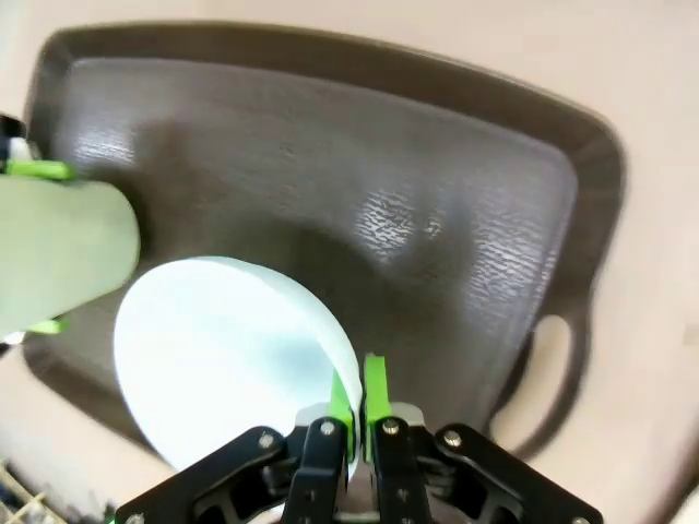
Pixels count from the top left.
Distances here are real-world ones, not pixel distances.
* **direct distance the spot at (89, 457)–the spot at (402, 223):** 0.383m
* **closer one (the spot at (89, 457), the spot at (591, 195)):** The spot at (591, 195)
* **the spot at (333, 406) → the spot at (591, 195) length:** 0.160m
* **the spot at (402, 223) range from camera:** 0.204m
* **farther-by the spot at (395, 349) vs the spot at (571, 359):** 0.043m
